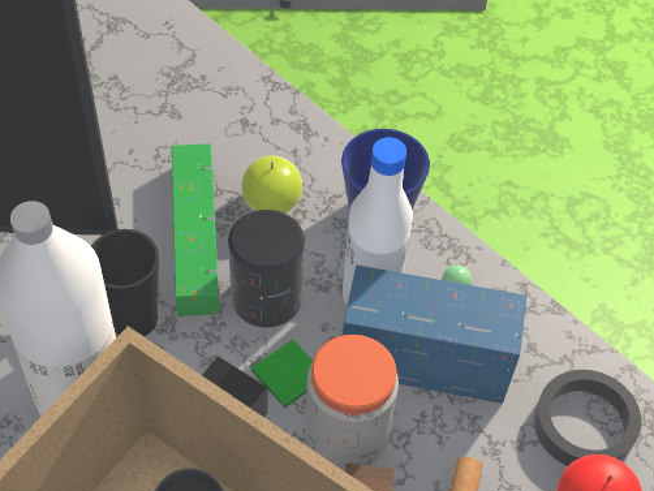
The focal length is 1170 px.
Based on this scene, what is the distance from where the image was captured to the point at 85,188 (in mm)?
1100

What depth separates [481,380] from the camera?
3.697 feet

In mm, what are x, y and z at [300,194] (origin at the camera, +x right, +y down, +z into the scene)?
(-29, -54, 1257)

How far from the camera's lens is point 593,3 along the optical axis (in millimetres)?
2637

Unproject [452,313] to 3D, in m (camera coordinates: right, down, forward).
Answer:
(0.118, 0.064, 1.100)

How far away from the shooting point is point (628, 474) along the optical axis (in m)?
1.05

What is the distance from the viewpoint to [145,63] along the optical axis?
4.605 ft

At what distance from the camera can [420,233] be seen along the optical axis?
50.08 inches

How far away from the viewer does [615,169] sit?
2.36 metres

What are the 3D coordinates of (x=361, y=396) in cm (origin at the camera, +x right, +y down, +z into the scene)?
(3.0, 13.1, 100.9)

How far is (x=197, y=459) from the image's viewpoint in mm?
1085

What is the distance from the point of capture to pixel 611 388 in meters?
1.14
